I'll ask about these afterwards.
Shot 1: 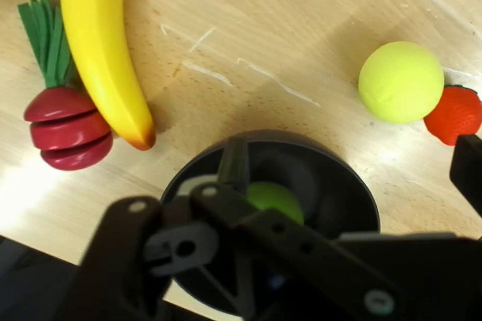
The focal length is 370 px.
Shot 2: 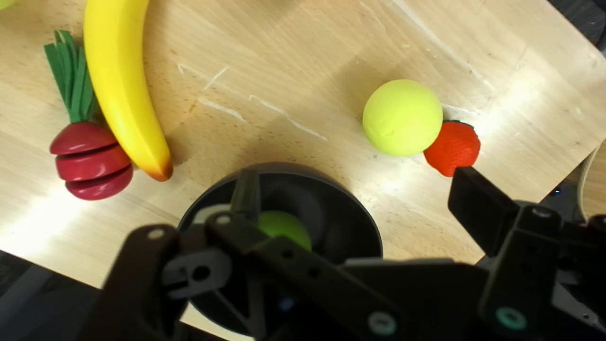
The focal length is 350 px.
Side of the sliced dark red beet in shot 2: left.
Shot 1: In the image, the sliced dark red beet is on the left.
